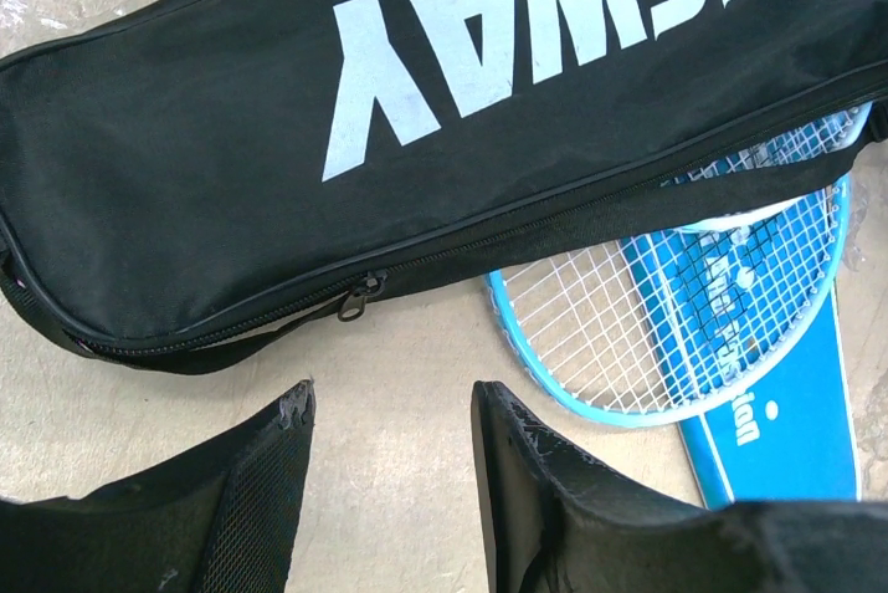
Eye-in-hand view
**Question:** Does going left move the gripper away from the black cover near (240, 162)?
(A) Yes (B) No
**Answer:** (B) No

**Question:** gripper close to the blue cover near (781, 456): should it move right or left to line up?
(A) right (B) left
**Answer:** (A) right

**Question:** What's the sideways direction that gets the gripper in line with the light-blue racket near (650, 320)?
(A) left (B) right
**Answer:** (B) right

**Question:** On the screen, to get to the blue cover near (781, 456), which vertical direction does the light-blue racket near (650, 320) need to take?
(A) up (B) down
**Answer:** (B) down

